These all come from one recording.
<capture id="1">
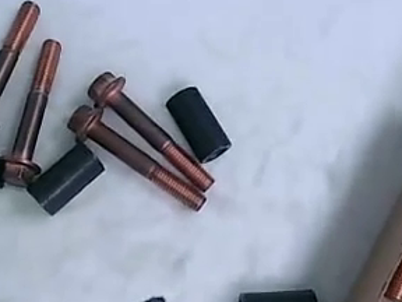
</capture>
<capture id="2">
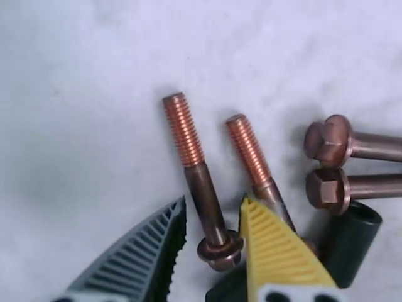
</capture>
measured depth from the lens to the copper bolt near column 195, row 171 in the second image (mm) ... 123
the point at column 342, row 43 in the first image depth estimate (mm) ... 332
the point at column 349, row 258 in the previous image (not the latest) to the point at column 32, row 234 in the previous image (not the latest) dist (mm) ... 151
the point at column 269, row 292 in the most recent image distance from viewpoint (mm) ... 79
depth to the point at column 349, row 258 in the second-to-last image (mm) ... 299
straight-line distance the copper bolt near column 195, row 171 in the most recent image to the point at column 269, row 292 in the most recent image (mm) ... 57
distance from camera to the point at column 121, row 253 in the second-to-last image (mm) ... 294
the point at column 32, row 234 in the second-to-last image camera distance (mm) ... 294
